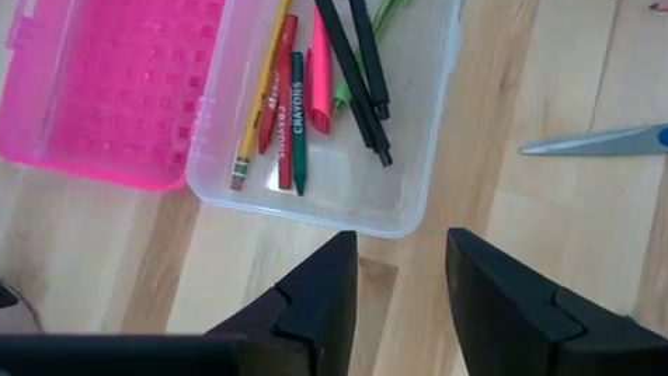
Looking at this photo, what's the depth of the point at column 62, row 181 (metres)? It's 0.317 metres away.
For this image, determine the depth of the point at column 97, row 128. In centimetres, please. The camera is 31.0 centimetres from the point at column 97, row 128.
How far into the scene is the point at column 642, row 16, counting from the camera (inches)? I'd say 9.9 inches.
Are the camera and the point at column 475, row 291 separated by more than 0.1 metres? Nope.
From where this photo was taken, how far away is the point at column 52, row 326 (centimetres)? The point at column 52, row 326 sits about 30.9 centimetres away.
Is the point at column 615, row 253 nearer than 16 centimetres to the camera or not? Nope.
